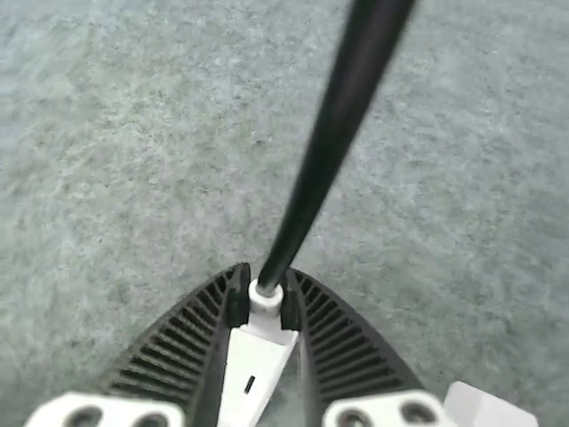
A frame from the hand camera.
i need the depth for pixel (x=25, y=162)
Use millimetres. 208mm
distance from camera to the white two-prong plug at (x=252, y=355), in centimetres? 15.1cm
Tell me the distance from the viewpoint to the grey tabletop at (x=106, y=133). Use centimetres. 21.1cm
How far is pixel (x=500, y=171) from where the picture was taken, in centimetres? 19.2cm
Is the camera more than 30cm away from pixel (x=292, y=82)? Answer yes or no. No
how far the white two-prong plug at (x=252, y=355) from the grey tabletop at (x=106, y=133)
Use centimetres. 14.0cm
